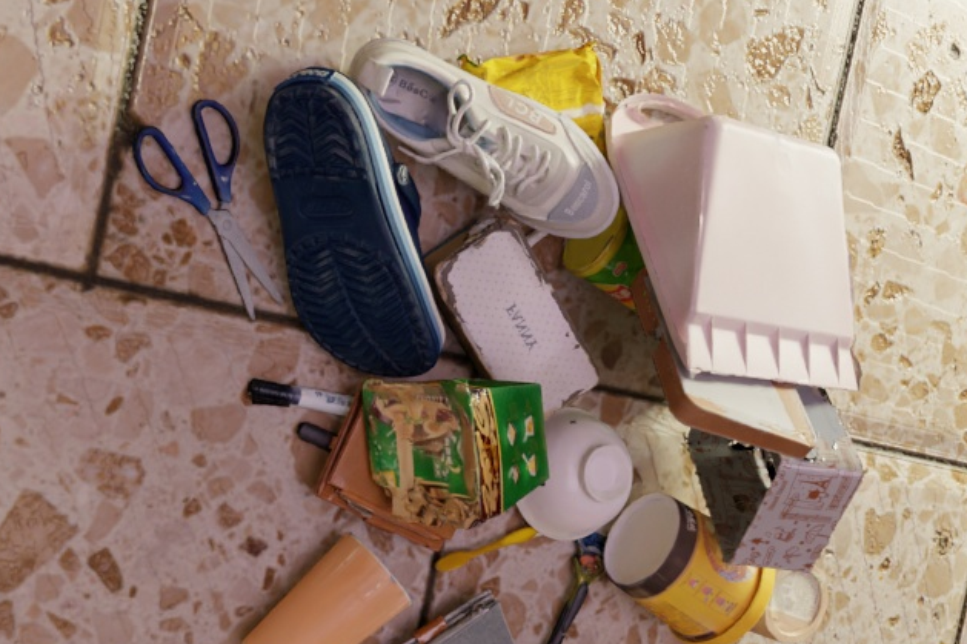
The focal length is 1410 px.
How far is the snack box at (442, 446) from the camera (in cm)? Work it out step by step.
Opposite edges: (366, 451), (547, 451)
Real size across the view ≈ 14.0 cm
Apparent size = 547 - 366 = 181 px
Depth = focal length * real size / apparent size = 1410 * 14.0 / 181 = 109.1 cm
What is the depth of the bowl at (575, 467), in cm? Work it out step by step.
Opposite edges: (594, 415), (551, 539)
Real size across the view ≈ 11.3 cm
Apparent size = sqrt((594 - 551)^2 + (539 - 415)^2) = 131 px
Depth = focal length * real size / apparent size = 1410 * 11.3 / 131 = 121.6 cm
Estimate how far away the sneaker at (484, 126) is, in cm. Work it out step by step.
Opposite edges: (350, 62), (619, 210)
Real size across the view ≈ 23.7 cm
Apparent size = sqrt((619 - 350)^2 + (210 - 62)^2) = 307 px
Depth = focal length * real size / apparent size = 1410 * 23.7 / 307 = 108.9 cm
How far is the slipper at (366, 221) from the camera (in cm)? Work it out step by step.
Opposite edges: (315, 67), (382, 378)
Real size across the view ≈ 24.3 cm
Apparent size = sqrt((382 - 315)^2 + (378 - 67)^2) = 318 px
Depth = focal length * real size / apparent size = 1410 * 24.3 / 318 = 107.7 cm
